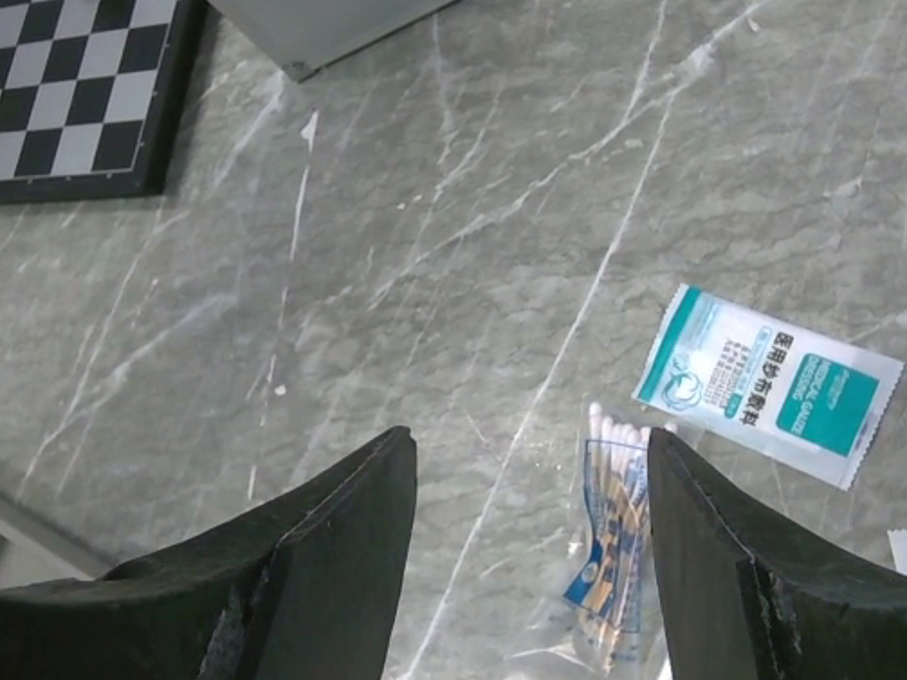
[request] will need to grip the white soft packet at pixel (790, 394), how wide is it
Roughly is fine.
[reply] About 6 cm across.
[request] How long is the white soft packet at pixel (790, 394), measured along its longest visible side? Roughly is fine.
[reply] close to 10 cm
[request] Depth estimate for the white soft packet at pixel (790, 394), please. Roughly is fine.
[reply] Looks like 30 cm.
